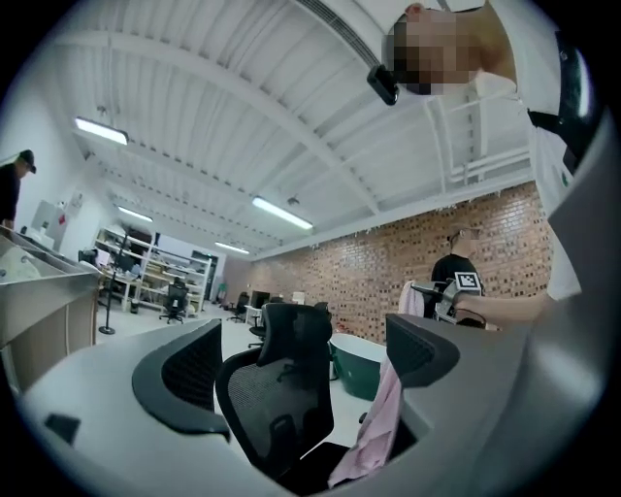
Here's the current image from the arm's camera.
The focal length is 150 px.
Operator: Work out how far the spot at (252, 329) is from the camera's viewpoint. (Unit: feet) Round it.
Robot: Maybe 9 feet.
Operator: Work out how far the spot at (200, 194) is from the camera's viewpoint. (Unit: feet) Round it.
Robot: Maybe 9 feet.
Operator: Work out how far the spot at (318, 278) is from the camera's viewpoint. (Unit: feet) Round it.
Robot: Maybe 10 feet.
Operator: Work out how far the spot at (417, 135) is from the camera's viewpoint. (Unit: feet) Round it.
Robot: Maybe 4 feet.
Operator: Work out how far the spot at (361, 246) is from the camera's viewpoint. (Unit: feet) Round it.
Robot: Maybe 9 feet.
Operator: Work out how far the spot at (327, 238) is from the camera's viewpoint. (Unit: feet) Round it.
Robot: Maybe 11 feet.
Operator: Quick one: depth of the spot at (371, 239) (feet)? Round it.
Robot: It's about 8 feet away.
